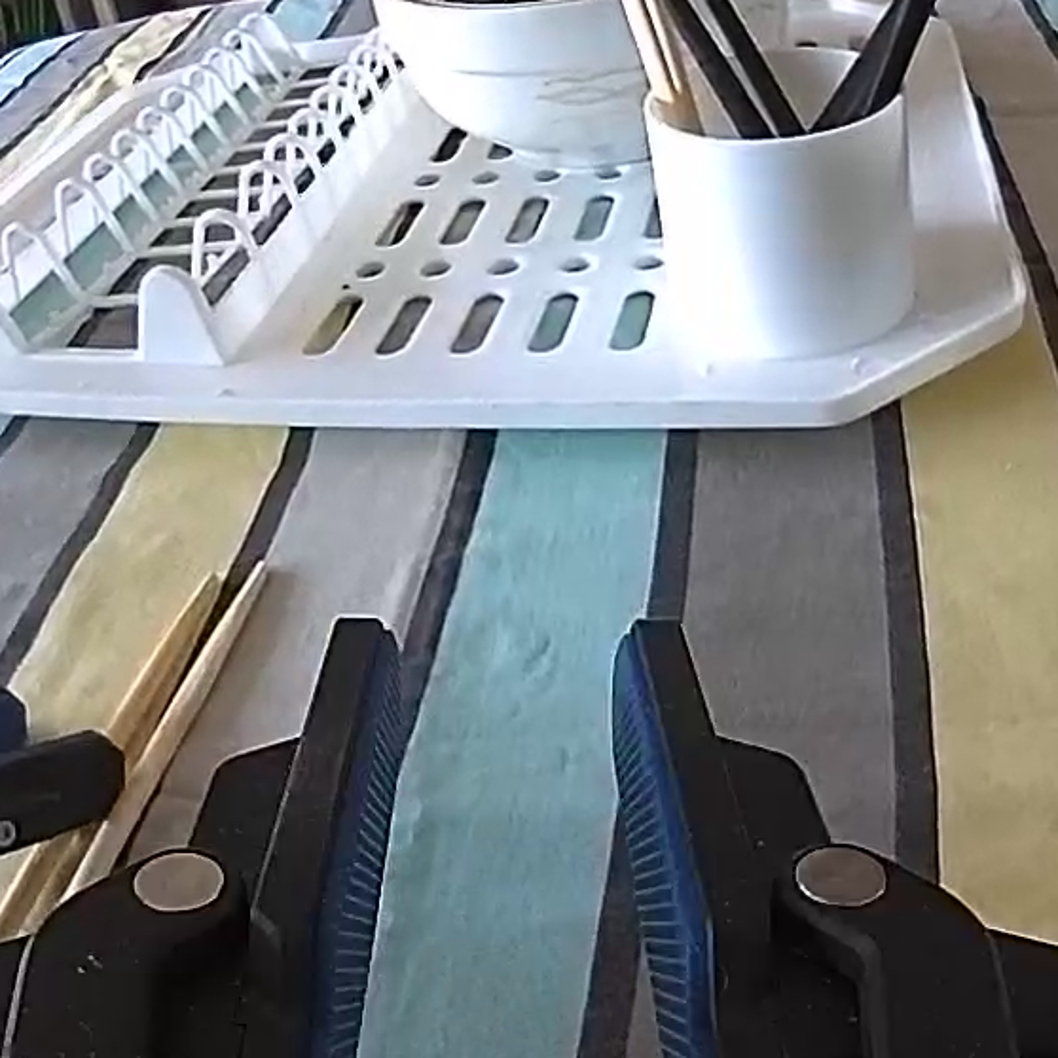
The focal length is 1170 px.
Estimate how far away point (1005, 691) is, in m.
0.21
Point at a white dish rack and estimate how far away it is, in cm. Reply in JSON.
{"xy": [509, 277], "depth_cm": 35.7}
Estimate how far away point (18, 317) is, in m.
0.37
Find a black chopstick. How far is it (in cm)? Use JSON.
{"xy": [730, 63], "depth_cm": 30.5}
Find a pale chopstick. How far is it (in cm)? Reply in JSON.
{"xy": [224, 636], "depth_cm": 25.8}
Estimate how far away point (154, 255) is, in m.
0.42
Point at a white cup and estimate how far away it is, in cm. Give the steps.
Position in the image: (784, 234)
Edges: (665, 232), (913, 218)
Size in the image = √((913 - 665)² + (232 - 218)²) = 248 px
Actual size ≈ 6.3 cm
Distance from the camera = focal length · actual size / size in the image = 1170 · 6.3 / 248 = 29.7 cm
